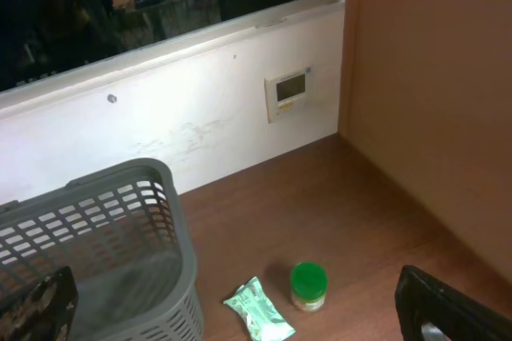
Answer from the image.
* **width across the green-lidded jar @ (308, 278) (metres):** 0.061
* **true length of the green-lidded jar @ (308, 278) (metres):** 0.091
